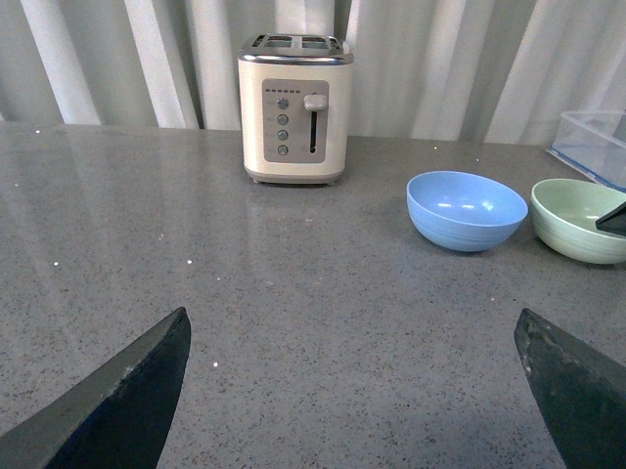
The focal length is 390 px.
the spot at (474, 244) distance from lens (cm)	41.7
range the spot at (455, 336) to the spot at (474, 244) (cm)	12.1
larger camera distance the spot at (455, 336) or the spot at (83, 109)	spot at (83, 109)
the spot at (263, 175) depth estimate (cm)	55.7
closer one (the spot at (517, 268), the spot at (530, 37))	spot at (517, 268)
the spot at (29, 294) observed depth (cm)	36.4
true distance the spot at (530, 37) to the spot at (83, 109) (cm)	85.2
